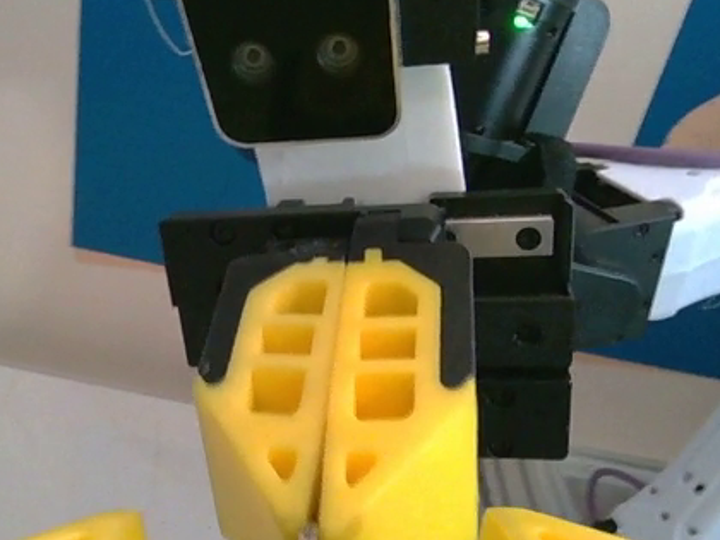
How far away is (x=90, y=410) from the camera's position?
67.8cm

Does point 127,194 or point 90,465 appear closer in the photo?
point 90,465

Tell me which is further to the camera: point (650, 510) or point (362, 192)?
point (650, 510)

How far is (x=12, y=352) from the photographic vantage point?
0.775 metres

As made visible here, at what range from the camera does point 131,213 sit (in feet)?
2.308

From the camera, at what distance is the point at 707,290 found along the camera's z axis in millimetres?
307

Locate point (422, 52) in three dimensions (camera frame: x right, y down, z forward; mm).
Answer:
(13, -45, 144)

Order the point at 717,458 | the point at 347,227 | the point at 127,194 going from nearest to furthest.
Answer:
the point at 347,227 → the point at 717,458 → the point at 127,194

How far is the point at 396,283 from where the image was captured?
0.437 feet

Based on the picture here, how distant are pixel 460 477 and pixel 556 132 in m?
0.165

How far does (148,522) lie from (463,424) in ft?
1.760

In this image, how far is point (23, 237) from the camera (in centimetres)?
71.5

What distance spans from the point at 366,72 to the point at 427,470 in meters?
0.082

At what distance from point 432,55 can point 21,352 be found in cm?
77.2

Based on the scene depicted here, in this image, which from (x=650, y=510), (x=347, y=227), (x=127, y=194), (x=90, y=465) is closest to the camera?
(x=347, y=227)

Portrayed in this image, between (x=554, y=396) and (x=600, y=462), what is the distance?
2.280ft

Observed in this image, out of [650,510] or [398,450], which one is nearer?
[398,450]

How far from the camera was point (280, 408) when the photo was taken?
120 millimetres

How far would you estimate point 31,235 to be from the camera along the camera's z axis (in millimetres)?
714

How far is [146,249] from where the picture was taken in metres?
0.720

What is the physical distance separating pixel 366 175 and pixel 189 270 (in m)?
0.050

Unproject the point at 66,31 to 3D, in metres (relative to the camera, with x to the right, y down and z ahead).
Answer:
(-0.281, -0.228, 0.628)

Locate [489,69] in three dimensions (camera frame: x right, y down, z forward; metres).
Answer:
(0.040, -0.062, 0.215)
